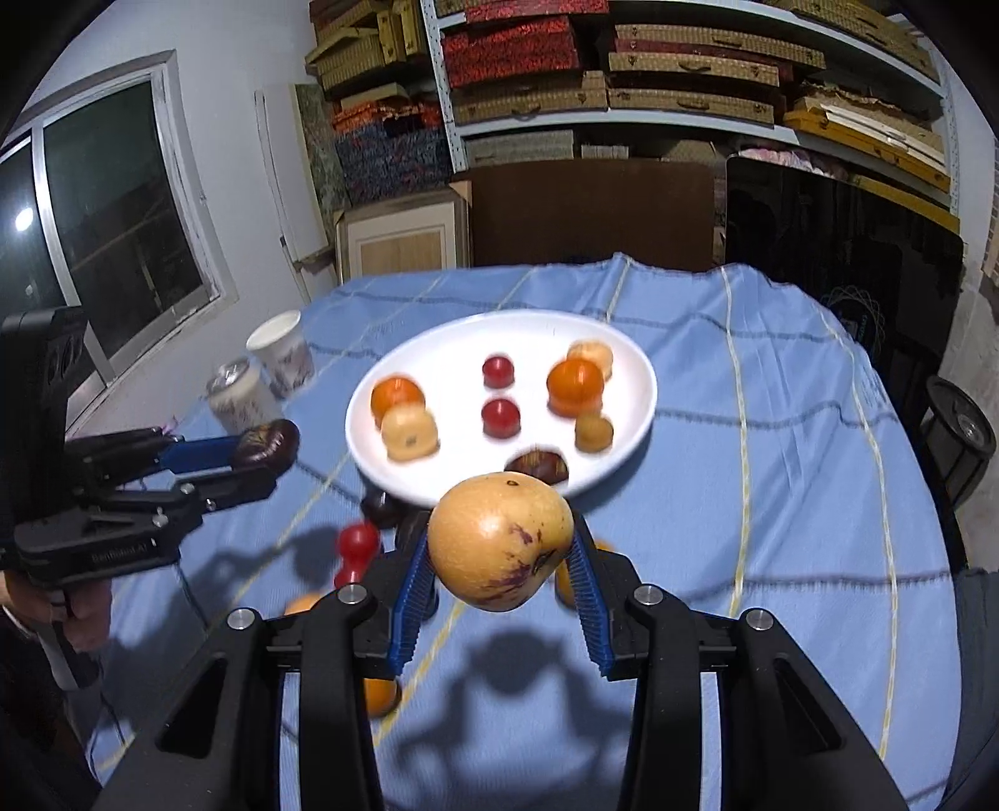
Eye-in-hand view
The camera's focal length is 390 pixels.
the yellow fruit_width	0.04m
camera-to-yellow fruit distance	0.09m
